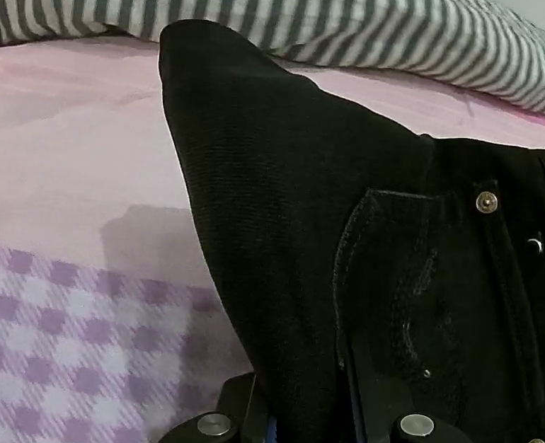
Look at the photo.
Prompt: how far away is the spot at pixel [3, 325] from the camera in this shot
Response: 184 mm.

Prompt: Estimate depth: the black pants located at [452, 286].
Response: 148 mm.

